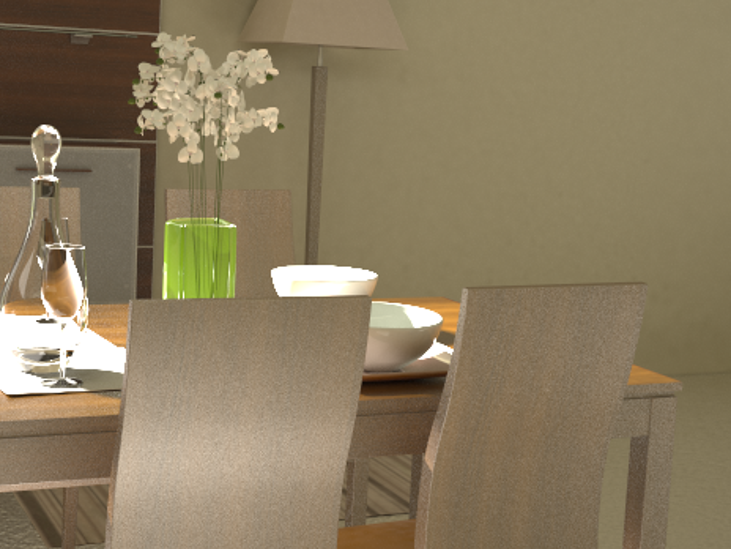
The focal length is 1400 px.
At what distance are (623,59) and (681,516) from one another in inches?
98.6

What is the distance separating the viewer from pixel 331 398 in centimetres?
207

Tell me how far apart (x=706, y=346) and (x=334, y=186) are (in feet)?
6.91

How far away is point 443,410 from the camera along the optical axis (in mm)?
2238

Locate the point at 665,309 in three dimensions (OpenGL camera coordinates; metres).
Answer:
(1.41, -0.17, -6.53)

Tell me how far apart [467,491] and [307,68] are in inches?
139

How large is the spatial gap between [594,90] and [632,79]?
0.21 meters

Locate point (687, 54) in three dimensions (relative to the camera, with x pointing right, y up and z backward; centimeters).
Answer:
(148, 101, -637)

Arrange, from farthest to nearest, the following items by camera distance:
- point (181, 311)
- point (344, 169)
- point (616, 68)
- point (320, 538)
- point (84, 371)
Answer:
point (616, 68) → point (344, 169) → point (84, 371) → point (320, 538) → point (181, 311)

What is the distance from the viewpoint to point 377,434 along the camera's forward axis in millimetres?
2402

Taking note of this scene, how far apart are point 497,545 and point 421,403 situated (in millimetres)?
273

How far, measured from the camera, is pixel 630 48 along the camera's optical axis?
20.5 ft

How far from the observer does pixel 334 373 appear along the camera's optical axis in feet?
6.73

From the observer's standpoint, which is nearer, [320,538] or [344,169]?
[320,538]

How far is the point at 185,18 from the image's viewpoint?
17.7ft

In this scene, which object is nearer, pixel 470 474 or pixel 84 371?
pixel 470 474

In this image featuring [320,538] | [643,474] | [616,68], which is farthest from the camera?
[616,68]

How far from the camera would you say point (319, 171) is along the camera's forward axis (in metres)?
5.35

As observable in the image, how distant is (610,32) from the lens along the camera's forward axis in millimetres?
6184

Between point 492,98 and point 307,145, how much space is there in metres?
0.87

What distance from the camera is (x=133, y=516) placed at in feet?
6.64

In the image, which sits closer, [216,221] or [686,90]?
[216,221]

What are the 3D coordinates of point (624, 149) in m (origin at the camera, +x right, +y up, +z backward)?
(1.18, 0.57, -6.31)
